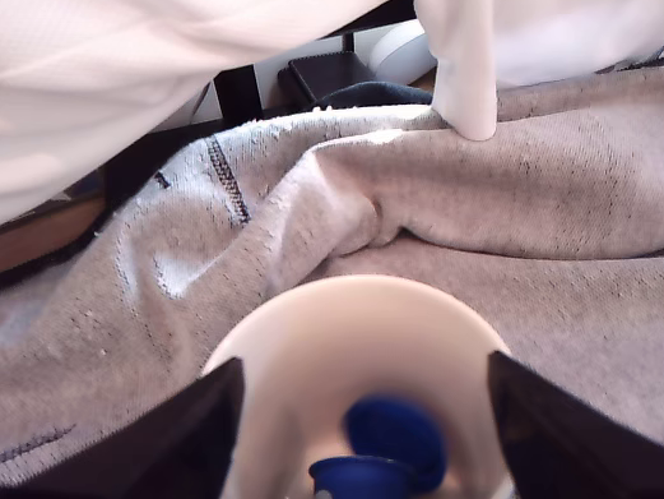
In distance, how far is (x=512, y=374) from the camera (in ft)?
0.382

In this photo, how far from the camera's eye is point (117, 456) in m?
0.090

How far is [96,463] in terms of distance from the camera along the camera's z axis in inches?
3.45

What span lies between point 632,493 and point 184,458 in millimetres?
69

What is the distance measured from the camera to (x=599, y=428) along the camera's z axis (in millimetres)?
93

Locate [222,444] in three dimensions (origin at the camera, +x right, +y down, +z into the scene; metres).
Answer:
(-0.022, 0.039, 0.118)

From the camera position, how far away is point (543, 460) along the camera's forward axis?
0.102m

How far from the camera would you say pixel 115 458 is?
89mm

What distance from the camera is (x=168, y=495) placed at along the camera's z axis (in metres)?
0.095

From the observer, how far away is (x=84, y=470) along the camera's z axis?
0.086 m

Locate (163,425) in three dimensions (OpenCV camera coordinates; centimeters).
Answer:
(-2.9, 3.0, 9.9)
